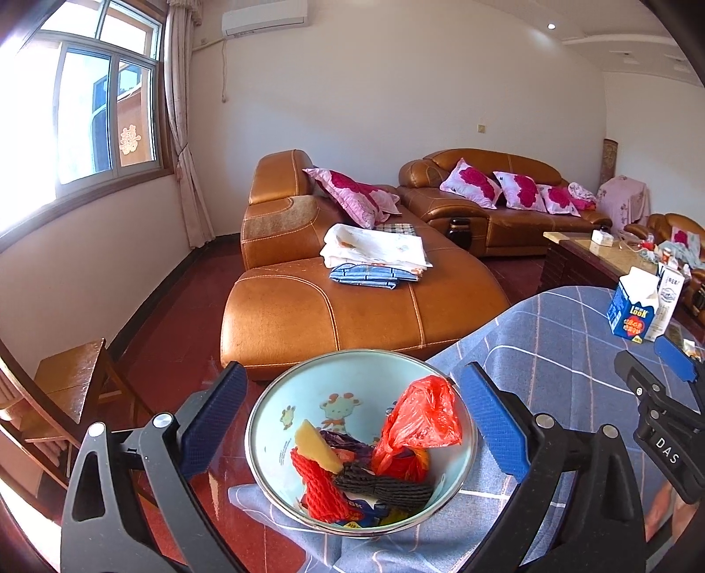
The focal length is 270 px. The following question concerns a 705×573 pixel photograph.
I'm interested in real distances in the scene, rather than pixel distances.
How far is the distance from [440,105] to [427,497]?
2.866m

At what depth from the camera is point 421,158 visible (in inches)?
92.51

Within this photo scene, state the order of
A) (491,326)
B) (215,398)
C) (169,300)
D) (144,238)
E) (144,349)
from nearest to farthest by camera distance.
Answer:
(215,398) → (491,326) → (144,349) → (144,238) → (169,300)

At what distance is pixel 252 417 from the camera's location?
0.766 feet

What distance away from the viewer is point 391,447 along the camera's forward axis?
0.242 meters

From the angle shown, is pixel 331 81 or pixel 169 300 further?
pixel 331 81

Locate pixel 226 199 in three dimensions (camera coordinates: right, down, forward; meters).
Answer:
(-1.186, -0.841, 2.261)

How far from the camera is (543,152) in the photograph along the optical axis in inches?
92.80

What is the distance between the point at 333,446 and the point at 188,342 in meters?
1.292

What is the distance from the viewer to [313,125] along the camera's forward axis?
2094mm

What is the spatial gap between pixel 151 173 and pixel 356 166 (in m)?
1.766

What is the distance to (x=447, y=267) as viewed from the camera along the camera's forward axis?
962 millimetres

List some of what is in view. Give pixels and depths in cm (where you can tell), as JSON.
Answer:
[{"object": "red plastic bag", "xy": [423, 414], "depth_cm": 23.2}, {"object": "brown leather sofa", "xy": [352, 309], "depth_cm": 81.1}, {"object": "pale blue enamel bowl", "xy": [308, 388], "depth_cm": 31.2}, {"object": "wooden stool", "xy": [70, 375]}]

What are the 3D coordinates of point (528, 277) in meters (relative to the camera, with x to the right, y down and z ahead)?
(1.264, -0.091, 1.665)

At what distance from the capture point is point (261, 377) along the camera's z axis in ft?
2.484

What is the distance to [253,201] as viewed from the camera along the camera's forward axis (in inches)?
46.29

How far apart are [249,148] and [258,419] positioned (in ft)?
8.105

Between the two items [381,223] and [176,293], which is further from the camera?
[176,293]
